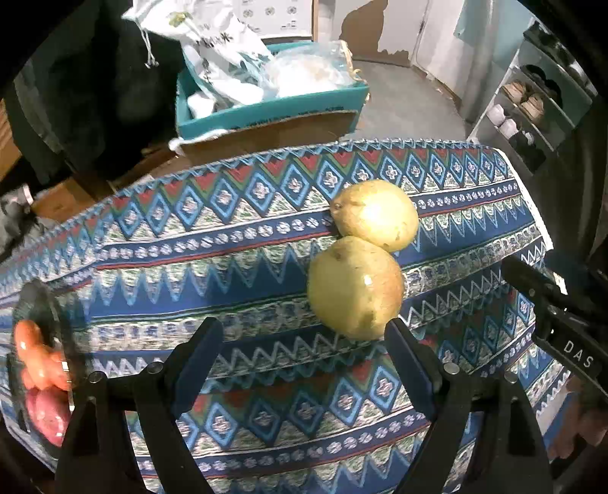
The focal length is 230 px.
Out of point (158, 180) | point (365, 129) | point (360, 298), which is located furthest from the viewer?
point (365, 129)

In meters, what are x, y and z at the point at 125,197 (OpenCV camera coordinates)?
(-0.196, -0.066, 0.199)

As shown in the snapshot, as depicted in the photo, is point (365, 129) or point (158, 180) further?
point (365, 129)

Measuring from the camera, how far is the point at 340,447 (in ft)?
0.48

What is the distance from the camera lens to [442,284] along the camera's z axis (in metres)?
0.21

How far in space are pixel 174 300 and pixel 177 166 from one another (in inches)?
19.08

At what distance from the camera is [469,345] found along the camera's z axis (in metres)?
0.18

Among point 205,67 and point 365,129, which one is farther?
point 365,129

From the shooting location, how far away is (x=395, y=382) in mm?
173

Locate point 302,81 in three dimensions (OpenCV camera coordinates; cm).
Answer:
(0.0, -32.1, 34.1)

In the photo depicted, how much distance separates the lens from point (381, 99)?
918 millimetres

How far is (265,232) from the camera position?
8.41 inches

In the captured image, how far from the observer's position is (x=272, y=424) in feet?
0.51

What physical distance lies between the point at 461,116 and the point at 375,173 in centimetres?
132.3

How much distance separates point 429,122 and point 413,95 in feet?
0.90

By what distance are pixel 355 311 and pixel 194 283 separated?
138mm

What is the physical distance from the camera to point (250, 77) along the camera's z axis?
0.33m

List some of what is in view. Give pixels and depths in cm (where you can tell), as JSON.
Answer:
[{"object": "shoe rack", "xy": [532, 110]}, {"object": "patterned tablecloth", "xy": [228, 266], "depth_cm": 20.1}, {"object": "dark bowl", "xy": [41, 304]}, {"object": "teal box", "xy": [266, 110], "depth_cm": 32.3}]
